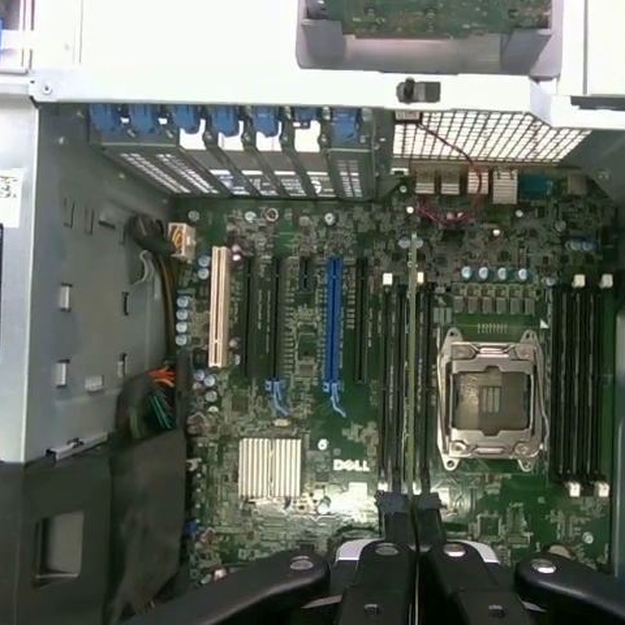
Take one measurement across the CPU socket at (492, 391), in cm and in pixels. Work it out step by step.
True size ≈ 8.4 cm
Endpoints: (492, 343), (492, 458)
Apparent size = 458 − 343 = 115 px
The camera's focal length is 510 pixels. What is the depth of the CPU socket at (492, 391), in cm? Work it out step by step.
Distance from the camera = focal length × true size ÷ apparent size = 510 × 8.4 ÷ 115 = 37.3 cm
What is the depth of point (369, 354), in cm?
37.6
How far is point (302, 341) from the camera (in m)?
0.376
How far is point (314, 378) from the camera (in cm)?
37.5
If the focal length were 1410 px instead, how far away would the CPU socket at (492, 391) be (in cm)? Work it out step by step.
Distance from the camera = focal length × true size ÷ apparent size = 1410 × 8.4 ÷ 115 = 103.0 cm
